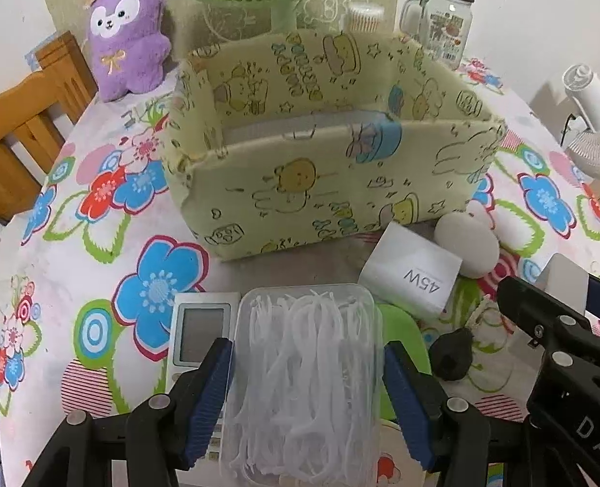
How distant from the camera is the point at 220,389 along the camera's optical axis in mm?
90

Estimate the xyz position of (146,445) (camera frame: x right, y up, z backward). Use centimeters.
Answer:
(-3.6, -4.6, -5.0)

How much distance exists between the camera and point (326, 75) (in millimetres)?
242

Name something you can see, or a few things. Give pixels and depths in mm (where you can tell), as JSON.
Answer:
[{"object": "flowered tablecloth", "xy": [74, 267], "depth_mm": 215}, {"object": "open yellow fabric bin", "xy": [326, 155], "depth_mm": 134}, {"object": "purple plush toy", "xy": [124, 31]}, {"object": "clear floss-pick box", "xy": [302, 393]}, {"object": "remote control", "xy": [200, 335], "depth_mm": 165}, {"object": "green lid", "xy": [403, 336]}]

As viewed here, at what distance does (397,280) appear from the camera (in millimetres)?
167

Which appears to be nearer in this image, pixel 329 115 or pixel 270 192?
pixel 270 192

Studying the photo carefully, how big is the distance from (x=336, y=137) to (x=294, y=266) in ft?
0.336

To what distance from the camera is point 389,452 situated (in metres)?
0.129

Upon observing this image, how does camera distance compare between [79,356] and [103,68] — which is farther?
[103,68]

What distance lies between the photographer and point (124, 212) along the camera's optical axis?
0.243 metres

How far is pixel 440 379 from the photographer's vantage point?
0.525 feet

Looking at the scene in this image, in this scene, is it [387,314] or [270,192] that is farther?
[387,314]

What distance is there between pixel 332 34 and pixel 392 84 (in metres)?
0.078

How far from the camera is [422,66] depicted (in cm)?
20.2

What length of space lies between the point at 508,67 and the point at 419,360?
0.719m

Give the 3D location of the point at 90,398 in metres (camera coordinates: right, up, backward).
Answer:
(-0.157, -0.110, -0.158)

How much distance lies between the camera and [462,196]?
19.2cm

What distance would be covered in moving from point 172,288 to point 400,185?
16.8 cm
